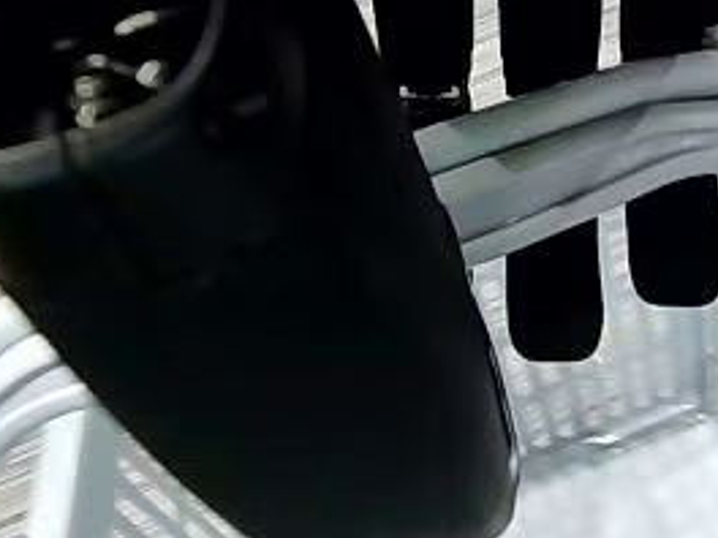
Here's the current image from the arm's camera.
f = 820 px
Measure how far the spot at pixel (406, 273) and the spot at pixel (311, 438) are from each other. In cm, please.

1.7

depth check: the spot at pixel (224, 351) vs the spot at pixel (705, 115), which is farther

spot at pixel (705, 115)

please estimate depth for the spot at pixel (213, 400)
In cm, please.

7.0

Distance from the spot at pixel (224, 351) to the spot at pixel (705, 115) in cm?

6.2

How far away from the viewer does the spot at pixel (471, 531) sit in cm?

8.4

